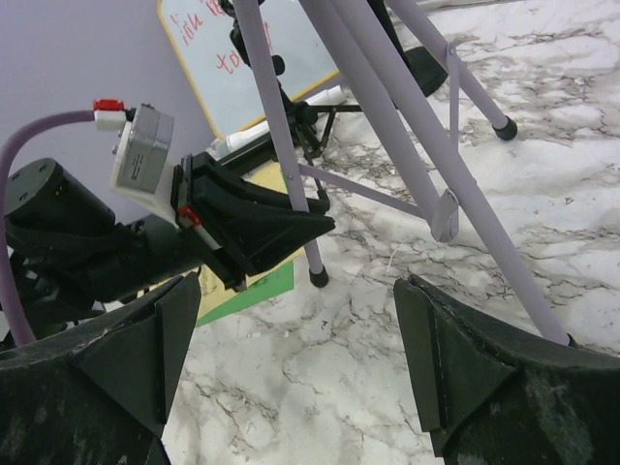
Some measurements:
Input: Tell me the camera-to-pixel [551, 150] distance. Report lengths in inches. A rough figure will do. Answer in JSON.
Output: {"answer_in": 14}
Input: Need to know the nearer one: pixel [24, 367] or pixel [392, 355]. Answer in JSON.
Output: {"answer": "pixel [24, 367]"}
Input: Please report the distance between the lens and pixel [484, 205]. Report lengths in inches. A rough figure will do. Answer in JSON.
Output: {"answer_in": 8}
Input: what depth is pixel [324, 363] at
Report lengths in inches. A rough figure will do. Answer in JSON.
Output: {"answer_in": 14}
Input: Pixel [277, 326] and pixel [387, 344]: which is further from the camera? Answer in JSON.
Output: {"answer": "pixel [277, 326]"}
